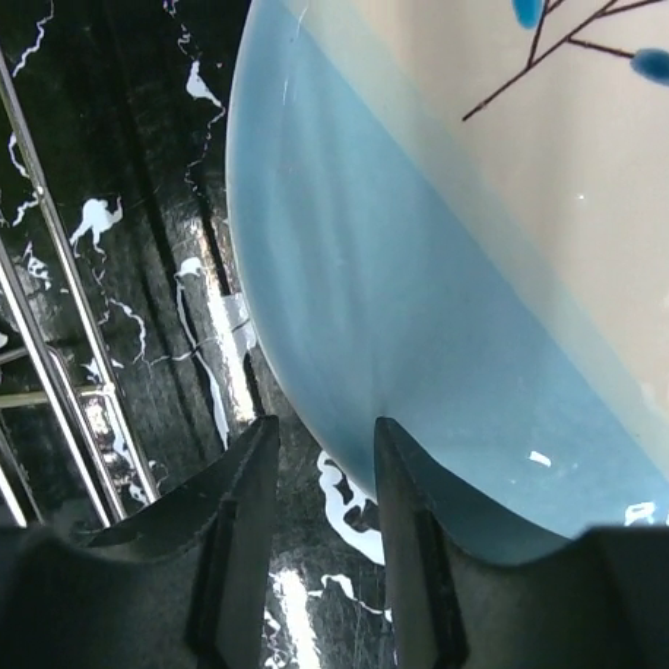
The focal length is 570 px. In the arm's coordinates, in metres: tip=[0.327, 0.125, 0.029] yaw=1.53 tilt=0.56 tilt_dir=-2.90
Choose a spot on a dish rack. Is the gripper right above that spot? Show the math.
Dish rack: at (89, 412)
Going straight down, the gripper lands at: (329, 419)
Gap right in the picture ≈ -0.082 m
Gap up in the picture ≈ -0.009 m
Picture right, in the arm's axes = (cos(yaw), sin(yaw)) = (cos(1.53), sin(1.53)) = (0.041, 0.999)
Picture up, in the arm's axes = (-sin(yaw), cos(yaw)) = (-0.999, 0.041)
Move = gap right * picture right + gap up * picture up = -0.082 * (0.041, 0.999) + (-0.009) * (-0.999, 0.041) = (0.006, -0.082) m
New position = tip + move = (0.327, 0.125) + (0.006, -0.082) = (0.333, 0.043) m
Distance to move = sqrt(0.006^2 + (-0.082)^2) = 0.082 m
Lined up (within 0.02 m)? 0.082 >= 0.02, so no
